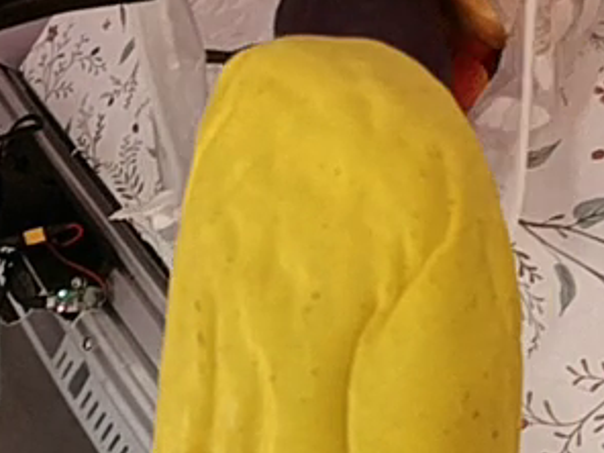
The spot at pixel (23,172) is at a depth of 55 centimeters.
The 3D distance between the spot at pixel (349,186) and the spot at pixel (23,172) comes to 53 centimeters.
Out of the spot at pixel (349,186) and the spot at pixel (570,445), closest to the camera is the spot at pixel (349,186).
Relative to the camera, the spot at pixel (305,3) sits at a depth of 26 centimeters.
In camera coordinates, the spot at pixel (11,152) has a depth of 59 centimeters.
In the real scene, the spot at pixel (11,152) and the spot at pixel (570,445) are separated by 51 centimeters, point to point.
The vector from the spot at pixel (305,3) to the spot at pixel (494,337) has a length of 22 centimeters.
